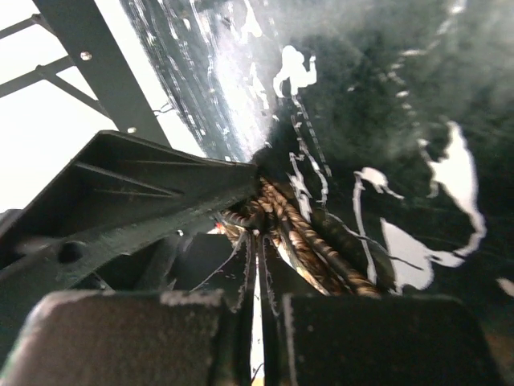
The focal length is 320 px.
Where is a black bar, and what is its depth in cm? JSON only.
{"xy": [81, 28], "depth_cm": 31.0}
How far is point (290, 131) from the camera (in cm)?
9.1
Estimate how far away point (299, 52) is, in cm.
6.5
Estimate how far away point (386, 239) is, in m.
0.07
